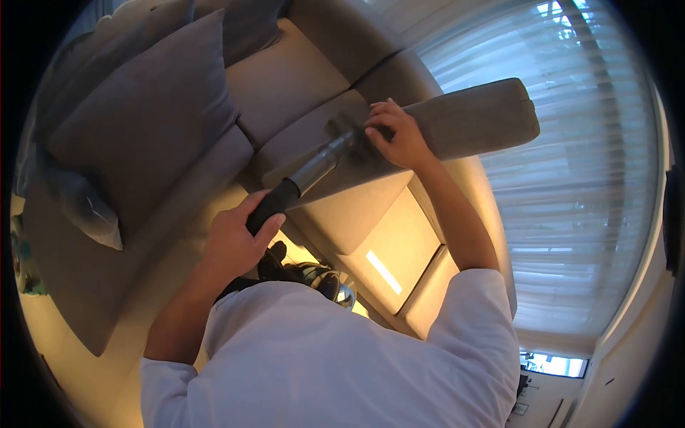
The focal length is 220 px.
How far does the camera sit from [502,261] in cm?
153.6

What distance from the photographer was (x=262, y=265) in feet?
3.889

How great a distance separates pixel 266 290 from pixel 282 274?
0.663 meters

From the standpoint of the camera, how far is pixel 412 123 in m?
0.339

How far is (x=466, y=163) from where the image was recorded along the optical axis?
1.169 m

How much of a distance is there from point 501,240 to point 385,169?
1.581 meters

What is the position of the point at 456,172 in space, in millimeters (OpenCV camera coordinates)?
(651, -285, 1164)

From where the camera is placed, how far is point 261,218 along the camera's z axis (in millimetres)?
277

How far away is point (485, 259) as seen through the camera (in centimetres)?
33.3

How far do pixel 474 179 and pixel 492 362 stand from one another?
1288 millimetres

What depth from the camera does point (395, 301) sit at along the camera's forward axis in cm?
145.4

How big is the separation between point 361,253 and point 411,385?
1.145m

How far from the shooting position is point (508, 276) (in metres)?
1.673

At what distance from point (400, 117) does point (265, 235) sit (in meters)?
0.283

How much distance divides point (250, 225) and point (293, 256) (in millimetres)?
1198

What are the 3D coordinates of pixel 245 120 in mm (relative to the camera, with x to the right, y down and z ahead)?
(-466, -462, 856)

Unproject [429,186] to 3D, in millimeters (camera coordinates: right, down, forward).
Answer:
(149, -61, 374)

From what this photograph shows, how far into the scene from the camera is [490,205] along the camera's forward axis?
1338mm
